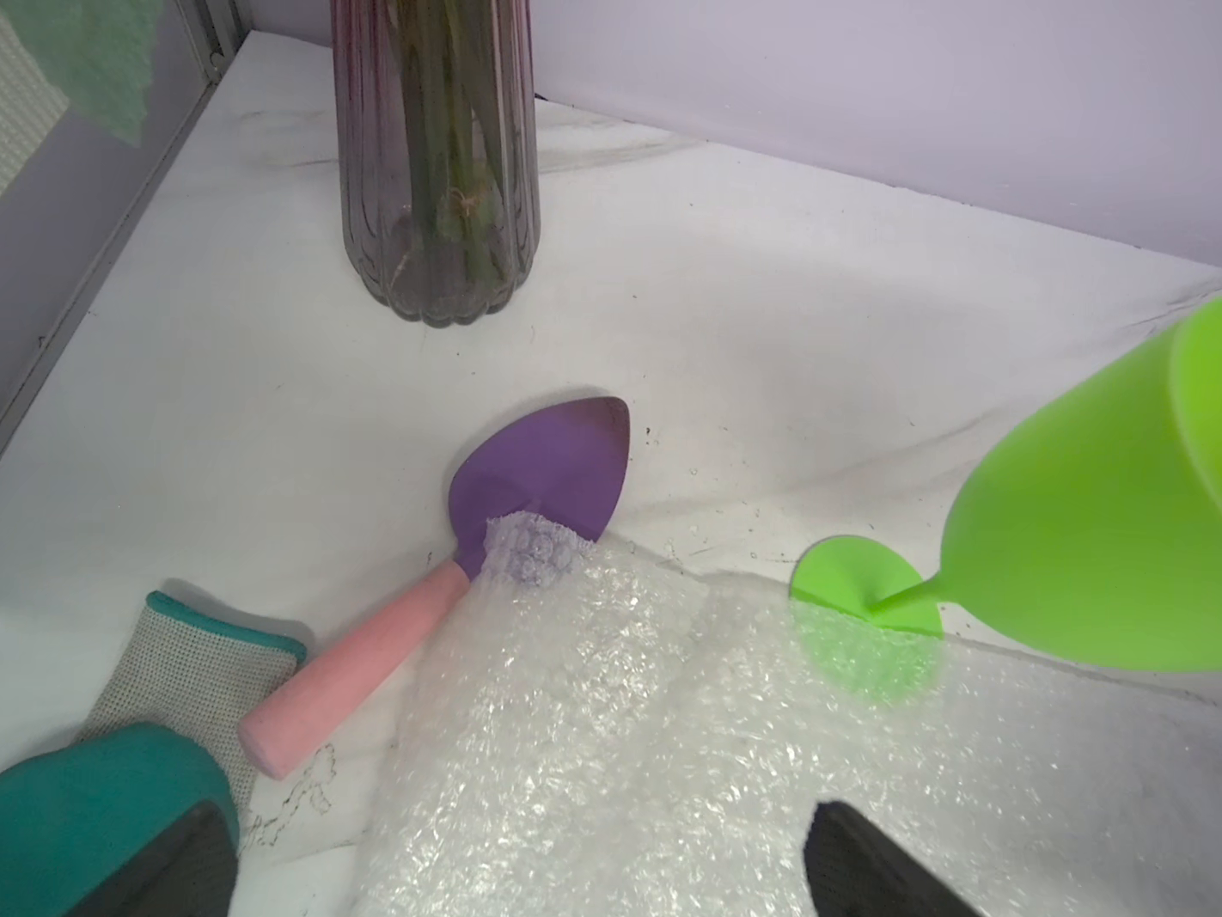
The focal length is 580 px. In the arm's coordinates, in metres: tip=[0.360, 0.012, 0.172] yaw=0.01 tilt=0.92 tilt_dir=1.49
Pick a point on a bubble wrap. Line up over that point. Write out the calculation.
Bubble wrap: at (630, 736)
Spot straight below the gripper: (490, 817)
Offset right in the picture: about 0.060 m
Offset up in the picture: about 0.028 m
Picture right, in the arm's axes = (cos(yaw), sin(yaw)) = (cos(0.01), sin(0.01)) = (1.000, 0.010)
Picture up, in the arm's axes = (-sin(yaw), cos(yaw)) = (-0.010, 1.000)
Move = offset right * picture right + offset up * picture up = 0.060 * (1.000, 0.010) + 0.028 * (-0.010, 1.000) = (0.060, 0.029) m
New position = tip + move = (0.360, 0.012) + (0.060, 0.029) = (0.420, 0.041) m
Distance to move = sqrt(0.060^2 + 0.029^2) = 0.067 m
Lined up before moving (within 0.02 m)? 0.067 >= 0.02, so no
